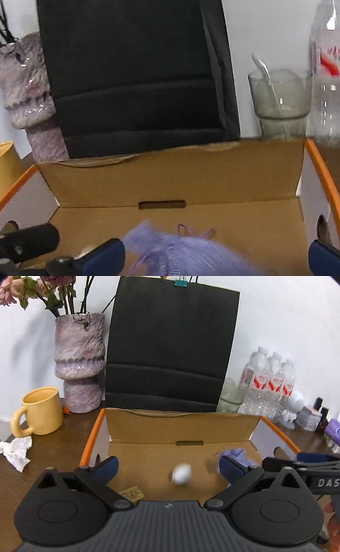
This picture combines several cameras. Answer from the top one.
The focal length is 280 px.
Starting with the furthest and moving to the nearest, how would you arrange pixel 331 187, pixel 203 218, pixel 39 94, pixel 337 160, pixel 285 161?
1. pixel 39 94
2. pixel 337 160
3. pixel 203 218
4. pixel 285 161
5. pixel 331 187

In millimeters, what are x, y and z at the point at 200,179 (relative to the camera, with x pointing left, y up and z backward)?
(-31, -43, -293)

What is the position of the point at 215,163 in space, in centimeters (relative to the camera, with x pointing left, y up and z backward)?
(-4.5, -2.5, -28.0)

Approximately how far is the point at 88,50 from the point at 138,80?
8.5cm

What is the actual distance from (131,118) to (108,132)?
4.8 centimetres

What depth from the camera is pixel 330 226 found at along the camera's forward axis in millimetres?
165

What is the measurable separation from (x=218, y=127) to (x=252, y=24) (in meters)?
0.168

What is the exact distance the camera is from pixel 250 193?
0.287 m

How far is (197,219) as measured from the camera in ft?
0.940

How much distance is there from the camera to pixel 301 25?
0.344 meters

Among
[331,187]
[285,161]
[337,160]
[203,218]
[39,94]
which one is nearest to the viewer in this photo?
[331,187]

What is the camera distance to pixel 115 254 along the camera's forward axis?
122 mm

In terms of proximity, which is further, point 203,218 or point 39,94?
point 39,94

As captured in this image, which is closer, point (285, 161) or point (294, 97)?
point (285, 161)

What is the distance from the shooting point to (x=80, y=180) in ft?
1.097

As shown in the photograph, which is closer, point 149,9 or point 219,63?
point 149,9

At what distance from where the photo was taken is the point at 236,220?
0.271 m

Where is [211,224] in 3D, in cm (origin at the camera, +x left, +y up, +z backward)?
(-4.0, -8.7, -27.4)

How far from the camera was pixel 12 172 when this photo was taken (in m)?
0.434

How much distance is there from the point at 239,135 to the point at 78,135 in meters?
0.242

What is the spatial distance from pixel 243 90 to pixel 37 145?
364mm

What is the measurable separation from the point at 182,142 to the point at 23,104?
0.277 m

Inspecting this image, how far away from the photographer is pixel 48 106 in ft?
1.444
